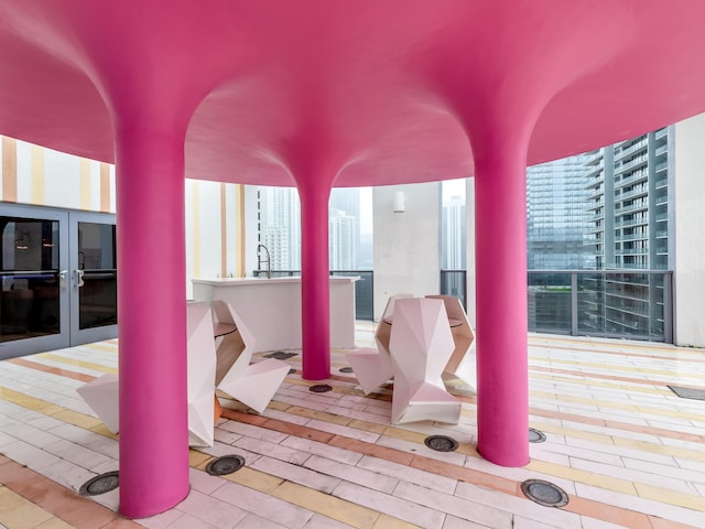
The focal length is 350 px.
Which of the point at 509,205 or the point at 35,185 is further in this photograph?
the point at 35,185

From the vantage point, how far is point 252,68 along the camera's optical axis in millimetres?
2156

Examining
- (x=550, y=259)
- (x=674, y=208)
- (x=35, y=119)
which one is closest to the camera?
(x=35, y=119)

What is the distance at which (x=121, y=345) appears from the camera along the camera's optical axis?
1.89m

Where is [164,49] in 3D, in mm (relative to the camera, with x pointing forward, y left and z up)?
(1778, 942, 1080)

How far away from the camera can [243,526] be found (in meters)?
1.77

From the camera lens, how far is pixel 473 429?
109 inches

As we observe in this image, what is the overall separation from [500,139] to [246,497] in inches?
103

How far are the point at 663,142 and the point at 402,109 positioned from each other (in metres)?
5.33

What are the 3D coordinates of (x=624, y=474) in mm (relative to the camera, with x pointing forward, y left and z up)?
(2154, -1649, -1275)

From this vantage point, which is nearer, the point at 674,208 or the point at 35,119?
the point at 35,119

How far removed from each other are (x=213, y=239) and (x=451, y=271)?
5.42 metres

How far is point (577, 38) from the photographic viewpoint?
1.92 meters

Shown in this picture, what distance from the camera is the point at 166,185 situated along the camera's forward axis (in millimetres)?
1917

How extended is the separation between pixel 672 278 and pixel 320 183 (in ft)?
17.8

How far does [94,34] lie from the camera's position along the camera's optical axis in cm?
170

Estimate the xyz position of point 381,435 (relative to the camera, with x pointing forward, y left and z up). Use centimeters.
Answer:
(267, -22, -129)

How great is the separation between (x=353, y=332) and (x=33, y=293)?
480 cm

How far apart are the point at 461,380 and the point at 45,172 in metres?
6.56

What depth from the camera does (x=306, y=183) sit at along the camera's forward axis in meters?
4.04

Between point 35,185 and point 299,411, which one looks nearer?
point 299,411

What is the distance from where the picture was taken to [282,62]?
2111mm

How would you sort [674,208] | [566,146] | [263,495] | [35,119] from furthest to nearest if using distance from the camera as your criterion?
[674,208] > [566,146] > [35,119] > [263,495]
